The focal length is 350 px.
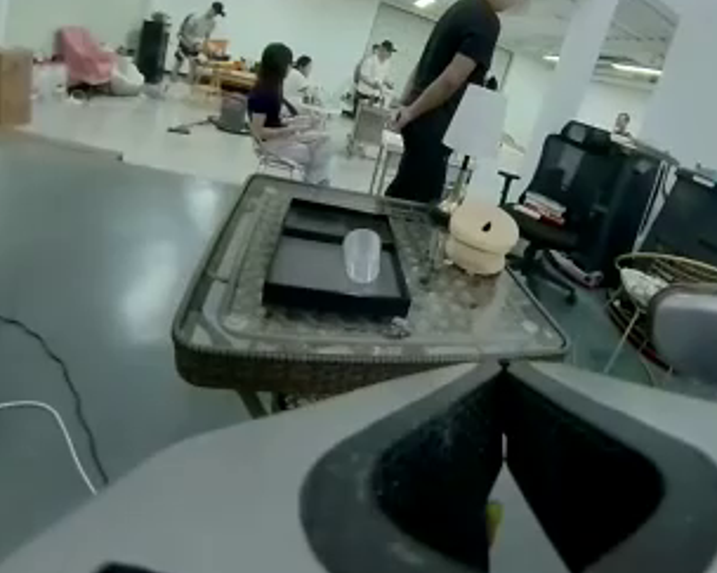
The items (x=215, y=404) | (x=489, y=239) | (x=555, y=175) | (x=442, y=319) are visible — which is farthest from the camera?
(x=555, y=175)

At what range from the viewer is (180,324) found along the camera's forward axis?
493 millimetres

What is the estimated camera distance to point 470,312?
2.111 feet

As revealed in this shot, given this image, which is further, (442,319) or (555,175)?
(555,175)

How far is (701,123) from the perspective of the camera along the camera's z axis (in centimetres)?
164.1

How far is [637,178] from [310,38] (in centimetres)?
556.3

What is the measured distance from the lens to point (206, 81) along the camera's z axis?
17.826ft

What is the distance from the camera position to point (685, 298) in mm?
82

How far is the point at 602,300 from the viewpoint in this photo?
79.23 inches

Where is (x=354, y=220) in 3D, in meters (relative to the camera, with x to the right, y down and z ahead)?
(-0.011, -0.143, 0.798)

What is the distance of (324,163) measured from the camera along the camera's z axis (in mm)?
2703

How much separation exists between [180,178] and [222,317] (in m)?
2.378

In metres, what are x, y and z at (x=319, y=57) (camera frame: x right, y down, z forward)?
(-0.875, -3.696, 5.348)

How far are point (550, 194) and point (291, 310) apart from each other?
207.1 cm

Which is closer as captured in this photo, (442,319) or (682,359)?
(682,359)

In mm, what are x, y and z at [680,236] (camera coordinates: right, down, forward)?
(1666, -174, 1368)

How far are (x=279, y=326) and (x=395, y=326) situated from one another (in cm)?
17.3

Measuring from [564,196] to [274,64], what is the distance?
2.160 meters

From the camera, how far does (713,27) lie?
1337 millimetres

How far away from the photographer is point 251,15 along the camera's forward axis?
496.4 cm

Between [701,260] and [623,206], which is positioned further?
[623,206]

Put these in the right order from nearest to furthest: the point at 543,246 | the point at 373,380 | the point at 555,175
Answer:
1. the point at 373,380
2. the point at 543,246
3. the point at 555,175

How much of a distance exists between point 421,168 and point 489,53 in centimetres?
58.0
